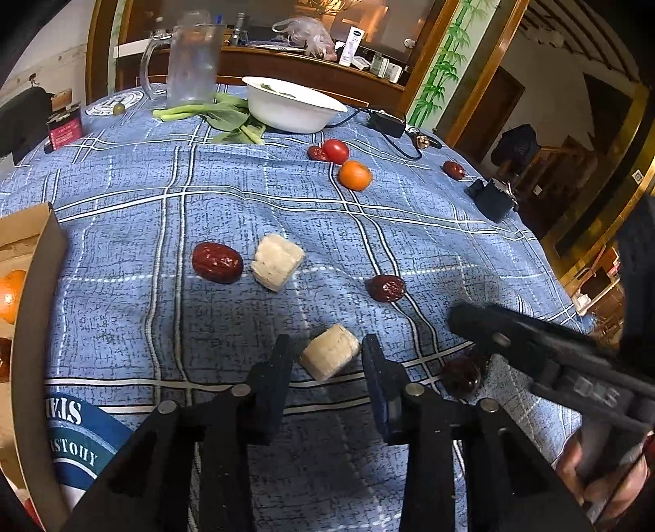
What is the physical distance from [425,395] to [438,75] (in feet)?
3.827

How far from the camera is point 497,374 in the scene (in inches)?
5.99

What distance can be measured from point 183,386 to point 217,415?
50mm

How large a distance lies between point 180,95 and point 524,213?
3.251 meters

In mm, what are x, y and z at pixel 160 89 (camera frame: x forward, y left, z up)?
(237, 251, 282)

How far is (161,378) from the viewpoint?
0.095m

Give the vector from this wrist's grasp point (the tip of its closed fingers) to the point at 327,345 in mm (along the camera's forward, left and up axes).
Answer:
(-22, -1, 4)

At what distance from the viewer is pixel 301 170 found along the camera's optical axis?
237 mm

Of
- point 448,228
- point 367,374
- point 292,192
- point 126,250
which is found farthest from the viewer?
point 448,228

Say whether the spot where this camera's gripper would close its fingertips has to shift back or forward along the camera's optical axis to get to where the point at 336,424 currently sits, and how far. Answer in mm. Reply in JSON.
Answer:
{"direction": "back", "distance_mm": 22}

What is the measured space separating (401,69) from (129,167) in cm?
87.1

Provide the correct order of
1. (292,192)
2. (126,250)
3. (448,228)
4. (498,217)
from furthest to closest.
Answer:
(498,217) > (448,228) > (292,192) > (126,250)

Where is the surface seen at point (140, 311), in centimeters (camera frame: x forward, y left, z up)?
(11.0, 10.2, -1.9)

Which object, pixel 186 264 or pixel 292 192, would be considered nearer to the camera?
pixel 186 264

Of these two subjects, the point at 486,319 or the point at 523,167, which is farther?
the point at 523,167

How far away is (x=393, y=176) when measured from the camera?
0.898 feet

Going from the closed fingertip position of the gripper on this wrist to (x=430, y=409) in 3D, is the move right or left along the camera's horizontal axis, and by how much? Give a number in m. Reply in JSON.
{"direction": "right", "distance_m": 0.033}

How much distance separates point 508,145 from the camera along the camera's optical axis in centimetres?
203.5

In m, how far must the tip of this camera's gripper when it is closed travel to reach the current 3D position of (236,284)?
0.062

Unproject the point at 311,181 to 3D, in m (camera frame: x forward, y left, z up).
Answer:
(0.230, 0.014, 0.091)

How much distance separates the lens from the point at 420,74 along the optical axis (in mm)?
635

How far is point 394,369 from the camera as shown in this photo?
0.089 meters

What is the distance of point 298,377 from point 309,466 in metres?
0.046

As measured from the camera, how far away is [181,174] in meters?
0.181

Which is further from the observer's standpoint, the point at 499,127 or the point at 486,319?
the point at 499,127

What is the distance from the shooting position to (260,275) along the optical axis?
0.437ft

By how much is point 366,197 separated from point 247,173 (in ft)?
0.387
